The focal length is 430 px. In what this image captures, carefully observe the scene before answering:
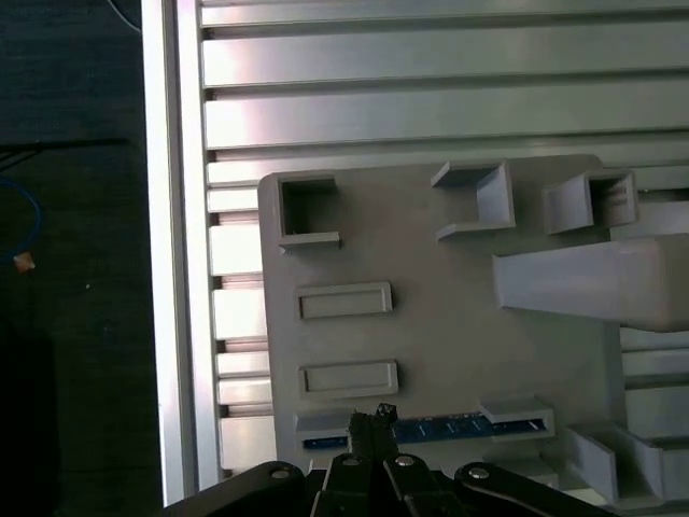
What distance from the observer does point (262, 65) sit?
27.0cm

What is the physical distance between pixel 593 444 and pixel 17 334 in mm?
1279

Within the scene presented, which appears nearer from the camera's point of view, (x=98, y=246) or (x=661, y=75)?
(x=661, y=75)

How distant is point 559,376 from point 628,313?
142 mm

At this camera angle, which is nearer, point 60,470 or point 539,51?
point 539,51

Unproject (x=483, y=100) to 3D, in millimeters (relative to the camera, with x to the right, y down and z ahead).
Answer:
(90, -104, 271)

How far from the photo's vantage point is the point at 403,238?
0.855 ft

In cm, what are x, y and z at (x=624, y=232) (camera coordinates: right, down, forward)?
(18.1, -2.1, 27.1)

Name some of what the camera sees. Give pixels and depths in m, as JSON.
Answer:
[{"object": "ram", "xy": [441, 428], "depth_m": 0.243}, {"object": "tray", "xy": [431, 324], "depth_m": 0.260}]

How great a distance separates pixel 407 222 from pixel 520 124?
0.322 feet

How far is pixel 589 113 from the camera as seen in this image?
27.2 cm

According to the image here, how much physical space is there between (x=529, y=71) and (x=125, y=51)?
116.9 cm

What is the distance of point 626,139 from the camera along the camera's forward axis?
0.899 ft

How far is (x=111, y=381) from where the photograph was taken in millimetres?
1066

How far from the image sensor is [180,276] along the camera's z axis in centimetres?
26.6

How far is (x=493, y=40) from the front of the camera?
0.893ft

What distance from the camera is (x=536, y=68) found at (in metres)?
0.272

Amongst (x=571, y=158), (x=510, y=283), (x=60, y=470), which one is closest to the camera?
(x=510, y=283)
